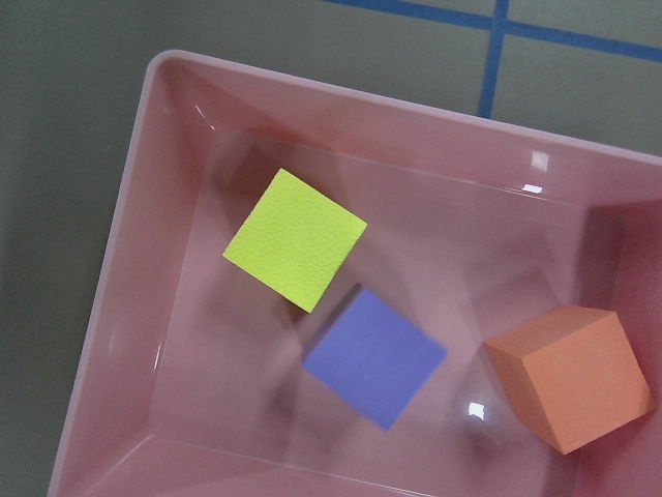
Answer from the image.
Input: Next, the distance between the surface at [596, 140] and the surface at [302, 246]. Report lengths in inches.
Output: 9.1
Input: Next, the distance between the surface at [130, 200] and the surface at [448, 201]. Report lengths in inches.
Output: 8.2
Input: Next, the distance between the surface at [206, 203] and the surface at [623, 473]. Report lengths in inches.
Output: 12.8
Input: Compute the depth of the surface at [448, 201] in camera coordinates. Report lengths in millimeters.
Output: 342
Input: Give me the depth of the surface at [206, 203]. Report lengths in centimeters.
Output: 34.1
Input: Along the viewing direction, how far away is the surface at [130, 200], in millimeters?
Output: 248
